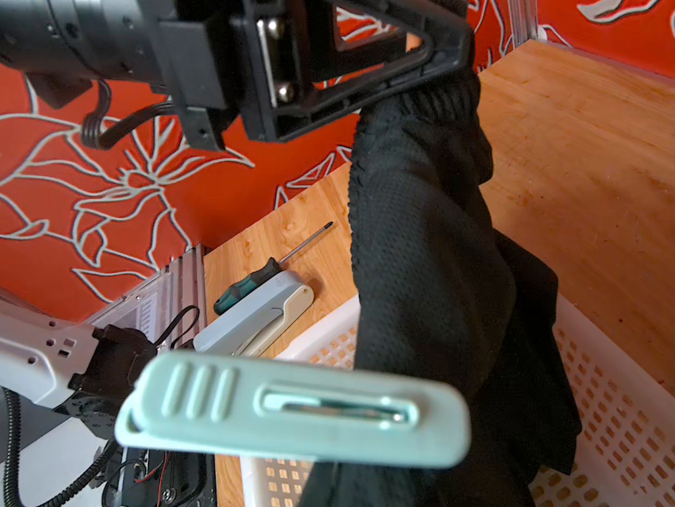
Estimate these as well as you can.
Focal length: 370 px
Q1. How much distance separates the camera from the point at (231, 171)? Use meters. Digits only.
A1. 0.680

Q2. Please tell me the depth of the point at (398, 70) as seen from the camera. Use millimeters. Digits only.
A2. 148

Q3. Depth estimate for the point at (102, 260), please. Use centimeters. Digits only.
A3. 70.7

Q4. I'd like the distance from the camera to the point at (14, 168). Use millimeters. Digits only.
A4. 581

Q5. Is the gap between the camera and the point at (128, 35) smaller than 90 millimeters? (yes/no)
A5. No.

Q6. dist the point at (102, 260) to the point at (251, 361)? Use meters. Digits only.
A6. 0.752

